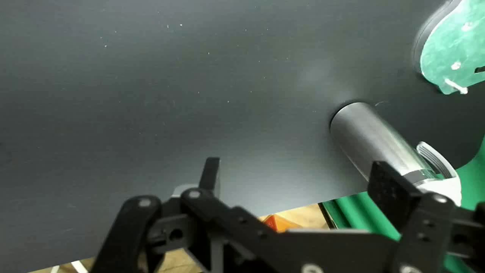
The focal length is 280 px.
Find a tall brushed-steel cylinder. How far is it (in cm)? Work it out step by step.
Pixel: (369, 140)
Edge pixels: (359, 171), (398, 133)
Size in the image = sqrt((398 - 359)**2 + (171 - 133)**2) = 54 px
True size ~ 8.7 cm
Distance from the camera = focal length * true size / size in the image = 280 * 8.7 / 54 = 45.1 cm
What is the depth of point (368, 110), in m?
0.517
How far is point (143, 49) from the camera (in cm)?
43.6
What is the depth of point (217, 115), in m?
0.521
